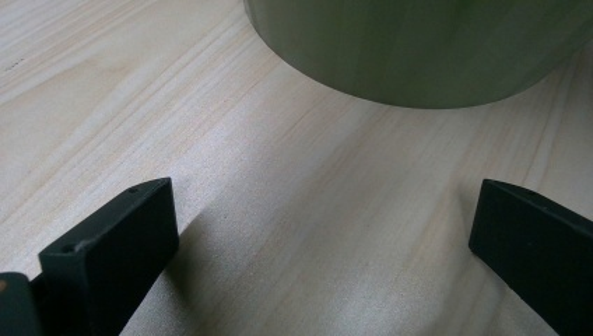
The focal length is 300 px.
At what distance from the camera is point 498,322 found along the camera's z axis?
0.087m

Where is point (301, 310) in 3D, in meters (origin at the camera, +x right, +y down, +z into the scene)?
(0.001, 0.041, 0.089)

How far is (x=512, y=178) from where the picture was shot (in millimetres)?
108

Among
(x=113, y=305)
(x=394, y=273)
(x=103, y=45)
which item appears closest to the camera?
(x=113, y=305)

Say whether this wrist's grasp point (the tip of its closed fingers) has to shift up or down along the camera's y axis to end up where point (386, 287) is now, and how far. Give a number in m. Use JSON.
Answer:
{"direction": "down", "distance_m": 0.029}

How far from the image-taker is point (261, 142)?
0.375 ft

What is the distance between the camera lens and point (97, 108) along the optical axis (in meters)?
0.121

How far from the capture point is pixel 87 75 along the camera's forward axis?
129 millimetres

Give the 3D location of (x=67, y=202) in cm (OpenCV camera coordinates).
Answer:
(-7.8, 1.2, 10.3)

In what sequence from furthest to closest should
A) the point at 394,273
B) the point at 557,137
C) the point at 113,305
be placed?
the point at 557,137, the point at 394,273, the point at 113,305

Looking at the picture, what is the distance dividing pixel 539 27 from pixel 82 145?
0.505 feet

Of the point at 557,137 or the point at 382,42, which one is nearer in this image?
the point at 382,42

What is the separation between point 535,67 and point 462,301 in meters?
0.084

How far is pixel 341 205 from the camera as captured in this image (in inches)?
4.06

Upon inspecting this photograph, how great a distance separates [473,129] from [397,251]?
0.194 feet

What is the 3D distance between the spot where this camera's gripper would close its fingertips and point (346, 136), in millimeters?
22

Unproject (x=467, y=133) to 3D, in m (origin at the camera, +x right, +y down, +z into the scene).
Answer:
(0.066, -0.013, 0.116)

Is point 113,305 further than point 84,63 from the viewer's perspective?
No

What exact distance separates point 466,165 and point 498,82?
3.2 centimetres

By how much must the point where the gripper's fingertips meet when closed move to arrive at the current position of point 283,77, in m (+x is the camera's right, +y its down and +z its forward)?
(-0.015, -0.046, 0.015)

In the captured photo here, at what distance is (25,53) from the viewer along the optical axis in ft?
0.441

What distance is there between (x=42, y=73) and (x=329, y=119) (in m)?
0.124

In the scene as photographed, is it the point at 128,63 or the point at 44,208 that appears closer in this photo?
the point at 44,208

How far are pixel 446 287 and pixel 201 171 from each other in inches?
3.48

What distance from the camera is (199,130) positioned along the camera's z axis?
0.116m

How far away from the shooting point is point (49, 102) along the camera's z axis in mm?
122

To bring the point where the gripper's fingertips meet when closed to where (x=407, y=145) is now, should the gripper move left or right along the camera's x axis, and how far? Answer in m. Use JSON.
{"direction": "right", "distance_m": 0.032}
